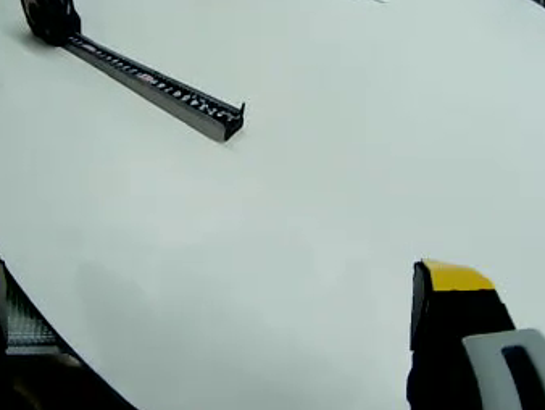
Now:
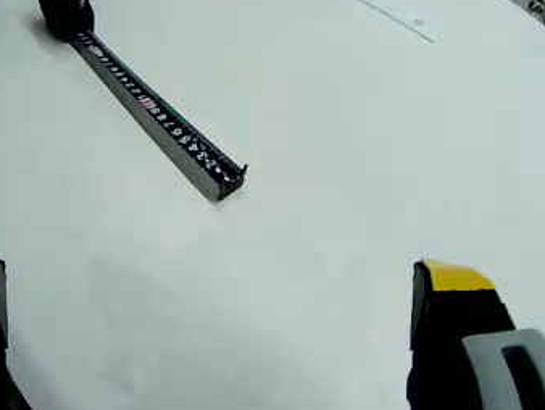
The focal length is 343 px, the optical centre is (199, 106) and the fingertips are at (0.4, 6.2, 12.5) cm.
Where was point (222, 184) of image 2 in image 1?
[227, 124]
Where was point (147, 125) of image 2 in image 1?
[147, 94]
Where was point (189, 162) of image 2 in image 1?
[192, 114]
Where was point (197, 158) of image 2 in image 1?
[200, 110]
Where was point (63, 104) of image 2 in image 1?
[62, 96]
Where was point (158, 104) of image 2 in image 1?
[155, 76]
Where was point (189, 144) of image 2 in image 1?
[190, 101]
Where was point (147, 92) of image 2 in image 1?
[143, 70]
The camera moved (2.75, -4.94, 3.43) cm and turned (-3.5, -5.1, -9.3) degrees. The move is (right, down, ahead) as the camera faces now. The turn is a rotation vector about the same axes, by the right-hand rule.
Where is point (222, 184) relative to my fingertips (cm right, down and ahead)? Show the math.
In image 1: (227, 124)
Lens distortion: small
With the camera's turn undone = (227, 124) rotated by (3.5, 5.1, 9.3) degrees = (256, 110)
Shift in y = 110 − 184 = -74 px
Pixels from centre = 110 − 106 = 4 px
Depth = (focal length × move down − pixels from centre × move ahead) / shift = (343 × (-4.94) − 4 × 3.43) / (-74) = (-1694.42 − 13.72) / (-74) = -1708.14 / (-74) = 23.1 cm
Right of the camera ≈ 1.6 cm
Down from the camera ≈ 5.4 cm
Offset = (right, down, depth) − fingertips = (1.6, 5.4, 23.1) − (0.4, 6.2, 12.5) = (1.2, -0.8, 10.6) cm
Is that point where the fingertips would close? no
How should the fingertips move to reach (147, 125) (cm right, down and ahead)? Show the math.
In image 1: (147, 94)
Lens distortion: small
With the camera's turn undone = (147, 94) rotated by (3.5, 5.1, 9.3) degrees = (182, 67)
Shift in y = 67 − 125 = -58 px
Pixels from centre = 67 − 106 = -39 px
Depth = (focal length × move down − pixels from centre × move ahead) / shift = (343 × (-4.94) − (-39) × 3.43) / (-58) = (-1694.42 − (-133.77)) / (-58) = -1560.65 / (-58) = 26.9 cm
Right of the camera = (x − centre x) × depth / focal length = (147 − 199) × 26.9 / 343 = -4.1 cm
Down from the camera = (y − centre y) × depth / focal length = (125 − 106) × 26.9 / 343 = 1.5 cm
Offset = (right, down, depth) − fingertips = (-4.1, 1.5, 26.9) − (0.4, 6.2, 12.5) = (-4.5, -4.7, 14.4) cm
Is that point where the fingertips would close? no
